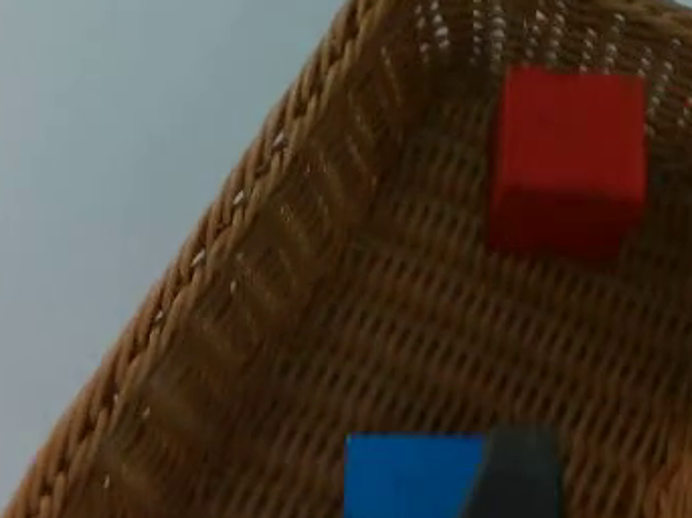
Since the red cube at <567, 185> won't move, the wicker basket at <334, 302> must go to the right in the image to meet it.
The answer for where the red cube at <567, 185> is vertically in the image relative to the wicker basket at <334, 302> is up.
